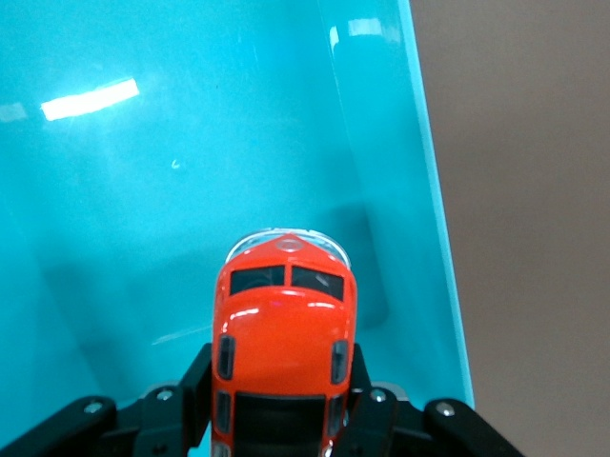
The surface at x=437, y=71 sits 24 cm from the camera.
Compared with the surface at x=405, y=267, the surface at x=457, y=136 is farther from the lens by 4 cm.
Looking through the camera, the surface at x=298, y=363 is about 11 cm away.
